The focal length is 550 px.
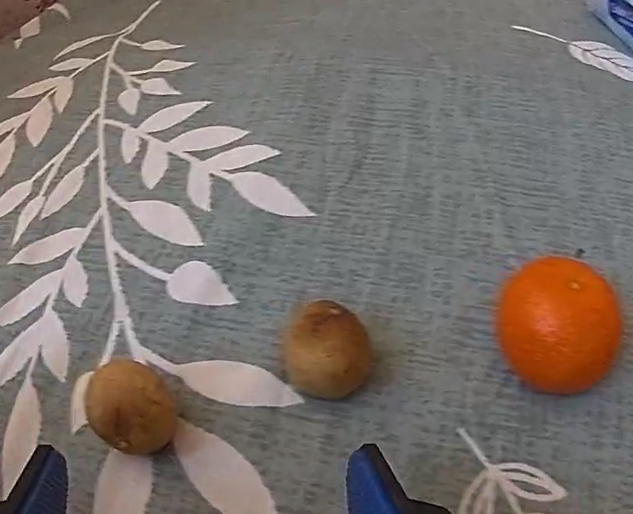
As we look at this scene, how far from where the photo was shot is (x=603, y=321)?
0.14 meters

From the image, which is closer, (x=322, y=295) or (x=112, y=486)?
(x=112, y=486)

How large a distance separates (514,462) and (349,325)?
0.06 meters

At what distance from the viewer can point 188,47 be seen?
1.045 feet

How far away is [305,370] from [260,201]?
0.295 feet

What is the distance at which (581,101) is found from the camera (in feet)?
0.81

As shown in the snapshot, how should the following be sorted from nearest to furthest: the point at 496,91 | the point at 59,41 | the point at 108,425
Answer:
the point at 108,425, the point at 496,91, the point at 59,41

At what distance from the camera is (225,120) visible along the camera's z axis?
26.0 cm

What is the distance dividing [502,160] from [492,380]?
104 millimetres

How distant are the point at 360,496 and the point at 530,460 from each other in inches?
2.46

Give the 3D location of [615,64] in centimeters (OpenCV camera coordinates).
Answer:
(18.0, -11.5, 27.4)

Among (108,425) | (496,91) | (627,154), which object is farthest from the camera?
(496,91)

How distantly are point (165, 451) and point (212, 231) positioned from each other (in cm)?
9.0

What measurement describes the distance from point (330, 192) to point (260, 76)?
101mm

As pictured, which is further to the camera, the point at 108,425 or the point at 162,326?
the point at 162,326

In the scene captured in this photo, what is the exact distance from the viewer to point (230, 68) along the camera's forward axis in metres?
0.29

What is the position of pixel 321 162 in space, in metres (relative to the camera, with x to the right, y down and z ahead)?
(0.003, -0.040, 0.233)

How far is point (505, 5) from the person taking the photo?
1.072 feet

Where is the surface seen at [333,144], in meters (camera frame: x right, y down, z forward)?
(0.009, -0.050, 0.240)

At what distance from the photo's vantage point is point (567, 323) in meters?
0.14

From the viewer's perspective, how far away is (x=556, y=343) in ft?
0.45

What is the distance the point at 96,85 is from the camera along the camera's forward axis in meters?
0.30

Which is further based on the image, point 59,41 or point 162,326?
point 59,41
